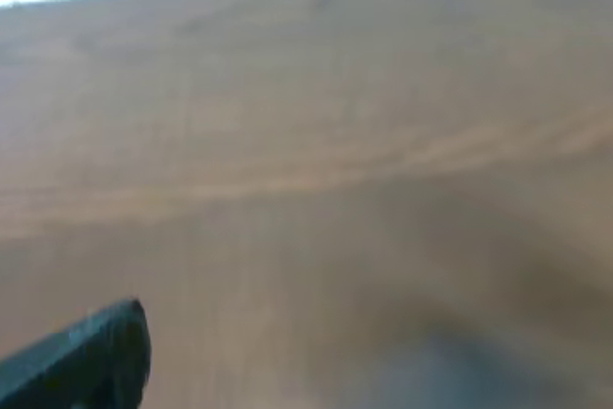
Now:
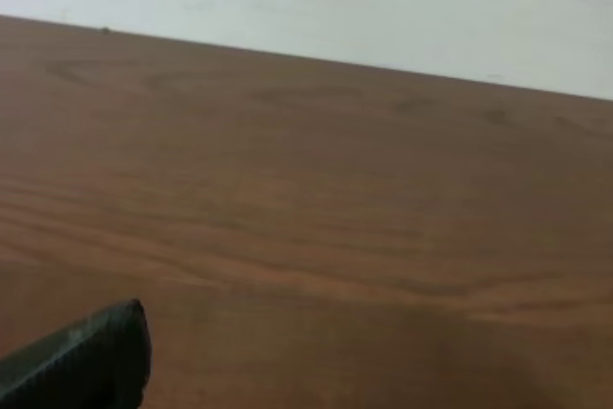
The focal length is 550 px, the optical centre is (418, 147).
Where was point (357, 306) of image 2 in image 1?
[313, 192]
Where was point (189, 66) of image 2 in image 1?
[110, 20]
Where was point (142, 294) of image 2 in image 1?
[139, 231]
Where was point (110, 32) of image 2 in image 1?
[23, 6]
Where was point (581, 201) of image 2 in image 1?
[491, 52]
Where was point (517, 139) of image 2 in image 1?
[429, 7]
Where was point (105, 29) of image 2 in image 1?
[16, 4]
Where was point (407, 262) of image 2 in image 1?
[348, 146]
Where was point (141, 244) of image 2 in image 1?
[123, 192]
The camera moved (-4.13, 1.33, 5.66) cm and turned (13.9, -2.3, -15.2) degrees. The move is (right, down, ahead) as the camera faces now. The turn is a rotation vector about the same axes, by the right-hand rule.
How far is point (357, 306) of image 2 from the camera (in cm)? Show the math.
Match in image 1: (313, 192)
Lens distortion: small
Corrected for the turn = (313, 192) rotated by (-13.9, 2.3, 15.2) degrees = (305, 301)
Disparity in x = 305 - 357 = -52 px
Pixels from centre = 305 - 418 = -113 px
Depth = (focal length * move right - pixels from centre * move ahead) / disparity = (550 * (-4.13) - (-113) * 5.66) / (-52) = (-2271.5 - (-639.58)) / (-52) = -1631.92 / (-52) = 31.4 cm
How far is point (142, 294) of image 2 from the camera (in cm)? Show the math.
Match in image 1: (139, 231)
Lens distortion: small
Corrected for the turn = (139, 231) rotated by (-13.9, 2.3, 15.2) degrees = (122, 292)
Disparity in x = 122 - 142 = -20 px
Pixels from centre = 122 - 418 = -296 px
Depth = (focal length * move right - pixels from centre * move ahead) / disparity = (550 * (-4.13) - (-296) * 5.66) / (-20) = (-2271.5 - (-1675.36)) / (-20) = -596.14 / (-20) = 29.8 cm
